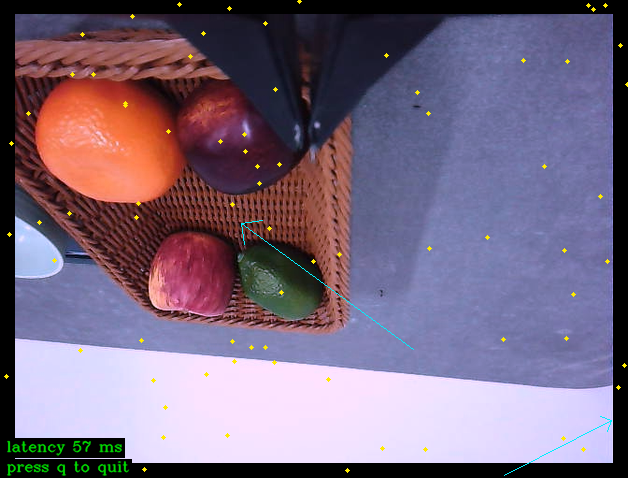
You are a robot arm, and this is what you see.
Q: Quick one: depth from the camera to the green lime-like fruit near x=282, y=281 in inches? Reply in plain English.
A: The estimated depth of the green lime-like fruit near x=282, y=281 from the camera is 13.7 in.
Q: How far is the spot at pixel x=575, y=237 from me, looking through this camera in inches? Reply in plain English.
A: The camera is separated from the spot at pixel x=575, y=237 by 13.3 in.
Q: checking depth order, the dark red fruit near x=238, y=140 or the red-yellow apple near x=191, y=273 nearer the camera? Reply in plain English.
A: Between the dark red fruit near x=238, y=140 and the red-yellow apple near x=191, y=273, the one closer to the camera is the dark red fruit.
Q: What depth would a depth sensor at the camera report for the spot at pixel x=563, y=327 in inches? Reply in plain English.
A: The camera sees the spot at pixel x=563, y=327 at a depth of 18.8 in.
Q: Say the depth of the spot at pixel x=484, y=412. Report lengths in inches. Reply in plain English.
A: Relative to the camera, the spot at pixel x=484, y=412 sits at a depth of 25.2 in.
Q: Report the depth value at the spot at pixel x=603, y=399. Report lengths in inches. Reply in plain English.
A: The spot at pixel x=603, y=399 sits 24.9 in from the camera.
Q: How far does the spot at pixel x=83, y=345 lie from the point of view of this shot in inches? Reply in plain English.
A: From the lens, the spot at pixel x=83, y=345 is about 30.3 in away.
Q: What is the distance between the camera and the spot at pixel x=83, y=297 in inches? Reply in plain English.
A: The spot at pixel x=83, y=297 appears at a camera distance of 22.6 in.
